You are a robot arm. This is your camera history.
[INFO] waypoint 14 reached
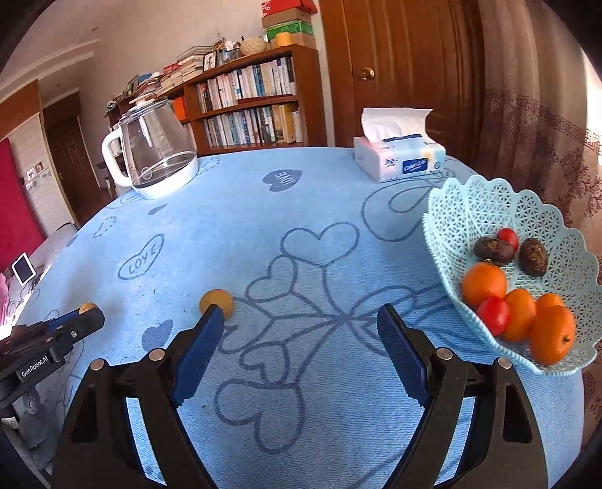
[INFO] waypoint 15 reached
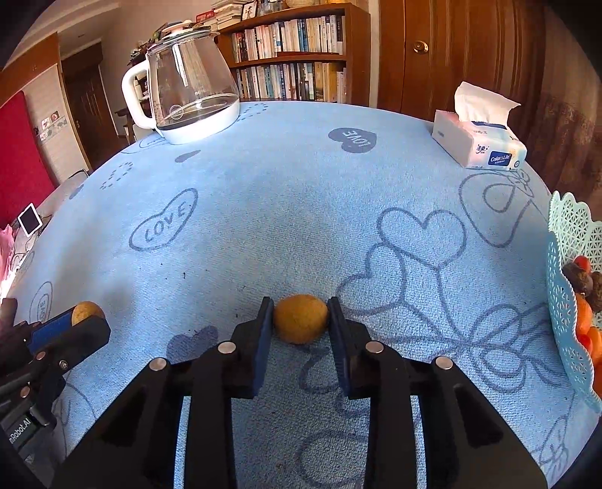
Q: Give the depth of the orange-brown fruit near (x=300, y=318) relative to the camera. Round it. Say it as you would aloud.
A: Eleven centimetres.
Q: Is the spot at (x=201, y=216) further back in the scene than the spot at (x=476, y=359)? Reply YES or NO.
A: YES.
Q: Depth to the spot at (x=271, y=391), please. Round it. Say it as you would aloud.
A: Ten centimetres.
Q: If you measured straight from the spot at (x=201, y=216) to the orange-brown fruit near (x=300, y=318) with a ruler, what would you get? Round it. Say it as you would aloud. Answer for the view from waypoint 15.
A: Thirteen centimetres.
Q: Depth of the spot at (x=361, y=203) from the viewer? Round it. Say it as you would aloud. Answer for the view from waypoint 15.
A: Eighteen centimetres.
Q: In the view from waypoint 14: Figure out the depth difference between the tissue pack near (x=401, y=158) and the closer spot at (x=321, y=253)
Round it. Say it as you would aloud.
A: Seven centimetres.
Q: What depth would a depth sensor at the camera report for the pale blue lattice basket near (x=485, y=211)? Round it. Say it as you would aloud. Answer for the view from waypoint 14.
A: Nineteen centimetres.
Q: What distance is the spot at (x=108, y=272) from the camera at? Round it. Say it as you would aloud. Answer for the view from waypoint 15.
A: Fifteen centimetres.
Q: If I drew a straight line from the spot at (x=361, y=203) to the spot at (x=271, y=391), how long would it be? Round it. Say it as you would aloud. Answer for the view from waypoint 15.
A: Fifteen centimetres.
